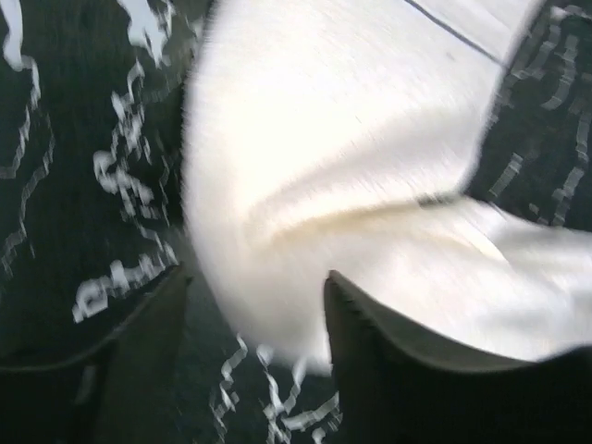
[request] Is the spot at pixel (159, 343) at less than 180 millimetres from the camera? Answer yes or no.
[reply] Yes
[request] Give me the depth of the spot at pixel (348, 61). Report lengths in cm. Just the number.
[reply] 20.6
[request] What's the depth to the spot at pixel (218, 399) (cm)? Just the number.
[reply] 24.3
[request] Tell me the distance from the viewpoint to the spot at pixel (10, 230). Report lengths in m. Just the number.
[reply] 0.179
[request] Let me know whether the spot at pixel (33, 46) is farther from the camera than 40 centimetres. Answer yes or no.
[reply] No
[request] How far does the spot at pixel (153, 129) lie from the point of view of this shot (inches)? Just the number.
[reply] 7.3
